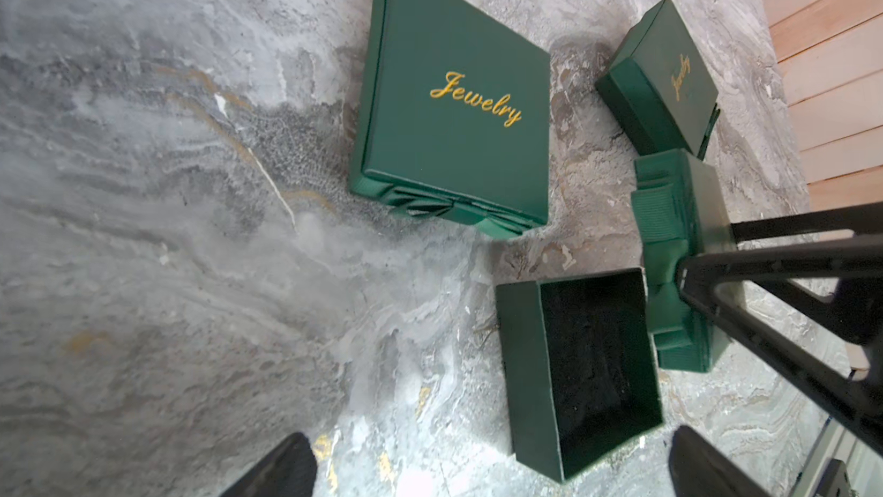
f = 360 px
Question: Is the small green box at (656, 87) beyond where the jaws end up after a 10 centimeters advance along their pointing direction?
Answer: yes

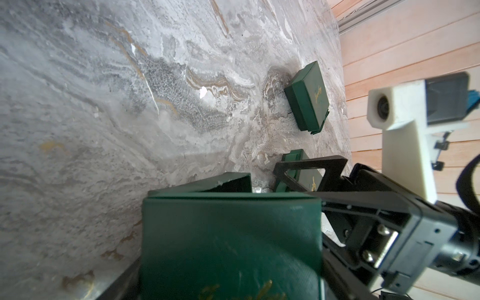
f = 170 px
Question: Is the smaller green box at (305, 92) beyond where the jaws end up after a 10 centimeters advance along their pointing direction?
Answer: yes

